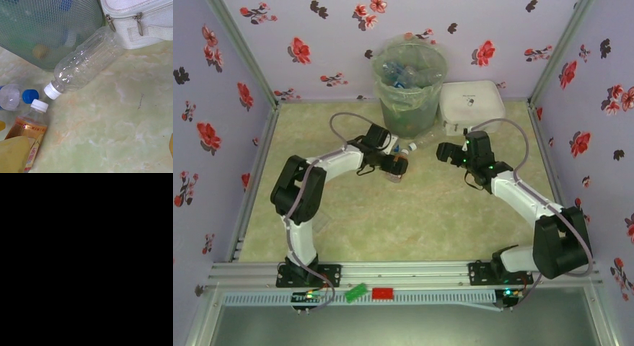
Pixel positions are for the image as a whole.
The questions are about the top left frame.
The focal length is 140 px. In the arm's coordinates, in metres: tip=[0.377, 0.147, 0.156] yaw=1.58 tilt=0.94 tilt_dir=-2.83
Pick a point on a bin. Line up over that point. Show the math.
Bin: pixel (41, 32)
Where the gripper would land: (135, 147)
Gap right in the image ≈ -0.100 m
Gap up in the image ≈ 0.163 m
Image right, in the arm's axes = (cos(yaw), sin(yaw)) = (cos(1.58), sin(1.58)) = (-0.009, 1.000)
Image up, in the arm's axes = (-sin(yaw), cos(yaw)) = (-1.000, -0.009)
Move = gap right × image right + gap up × image up = -0.100 × (-0.009, 1.000) + 0.163 × (-1.000, -0.009) = (-0.162, -0.101) m
Goal = tip + move = (0.377, 0.147) + (-0.162, -0.101) = (0.215, 0.046) m
Length of the move = √((-0.162)² + (-0.101)²) = 0.191 m
Lined up before moving (within 0.02 m)? 0.191 ≥ 0.02, so no
